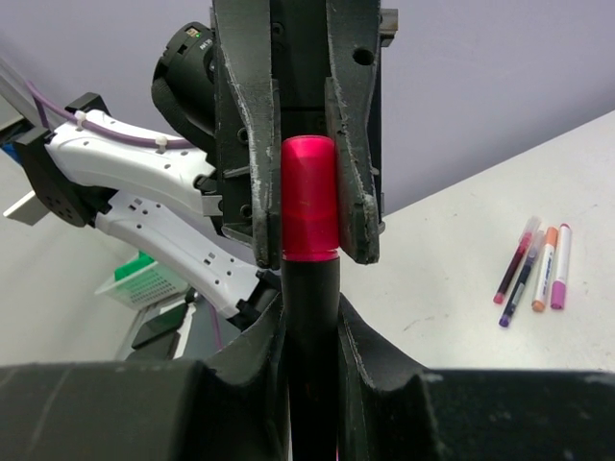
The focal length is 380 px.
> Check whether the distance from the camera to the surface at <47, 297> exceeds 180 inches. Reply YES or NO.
NO
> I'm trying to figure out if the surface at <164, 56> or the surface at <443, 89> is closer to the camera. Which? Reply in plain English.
The surface at <164, 56> is nearer the lens.
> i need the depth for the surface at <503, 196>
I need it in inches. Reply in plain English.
Its depth is about 22.5 inches.
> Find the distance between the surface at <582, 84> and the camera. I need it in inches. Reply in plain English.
It's roughly 23.0 inches from the lens.
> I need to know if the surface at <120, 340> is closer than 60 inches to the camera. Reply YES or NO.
YES
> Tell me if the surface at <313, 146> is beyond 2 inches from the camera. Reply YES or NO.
YES
